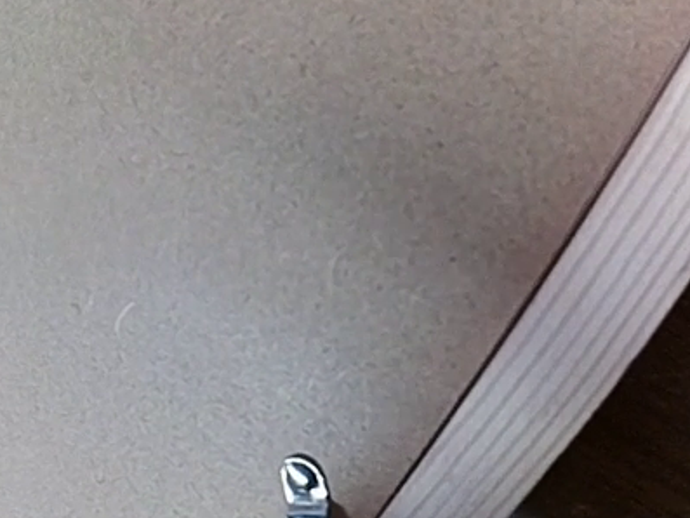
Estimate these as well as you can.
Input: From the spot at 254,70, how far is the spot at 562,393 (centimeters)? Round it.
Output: approximately 7 centimetres
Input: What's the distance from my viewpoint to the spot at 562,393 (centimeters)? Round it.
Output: approximately 7 centimetres
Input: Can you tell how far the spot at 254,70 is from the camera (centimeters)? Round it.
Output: approximately 9 centimetres
